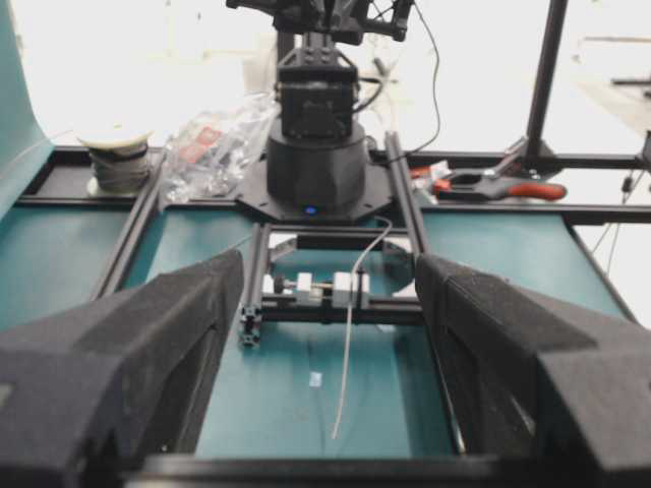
**Question:** Is it the case that the spot at (369, 300) lies farther from the camera than the spot at (189, 314)?
a: Yes
b: No
**Answer:** a: Yes

**Question:** Find the distance between the spot at (245, 50) and the camera.
a: 7.23 m
b: 3.50 m
**Answer:** b: 3.50 m

**Question:** Tell me the distance from the viewpoint to the spot at (302, 371).
a: 1.29 m
b: 0.85 m
c: 0.56 m
**Answer:** c: 0.56 m

**Question:** Of the spot at (329, 399) and the spot at (238, 81), which lies nearer to the camera?
a: the spot at (329, 399)
b: the spot at (238, 81)
**Answer:** a: the spot at (329, 399)

**Question:** What's the distance to the spot at (423, 291) from the camera position?
a: 0.16 m
b: 0.26 m
**Answer:** a: 0.16 m

